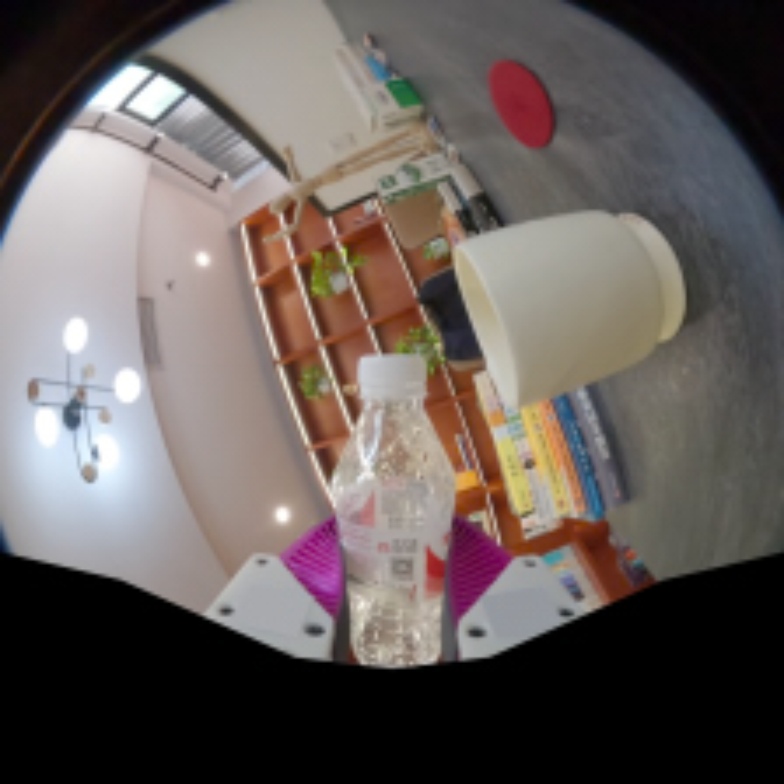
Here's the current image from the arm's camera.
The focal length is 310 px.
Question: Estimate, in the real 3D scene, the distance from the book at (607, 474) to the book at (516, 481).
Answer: 5.2 inches

